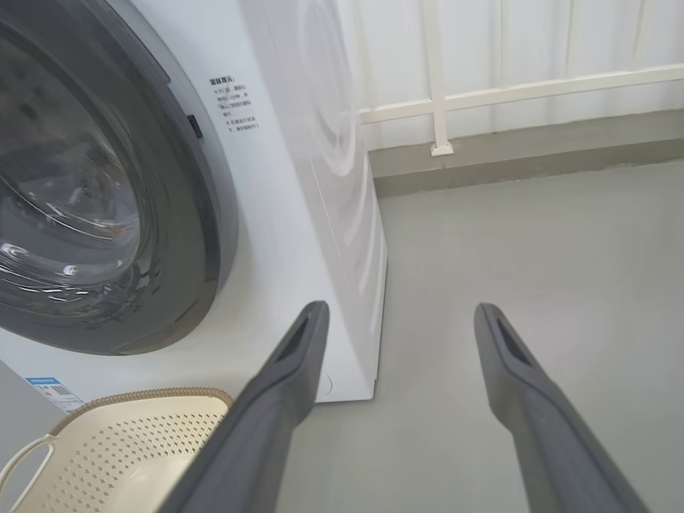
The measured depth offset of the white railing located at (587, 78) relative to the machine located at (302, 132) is 54 cm.
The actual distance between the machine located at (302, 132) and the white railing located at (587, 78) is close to 98 cm.
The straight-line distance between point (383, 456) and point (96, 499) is 40 cm.
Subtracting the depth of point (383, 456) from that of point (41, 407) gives 23 cm.
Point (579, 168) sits 96 cm from the camera.
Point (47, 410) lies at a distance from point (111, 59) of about 71 cm.
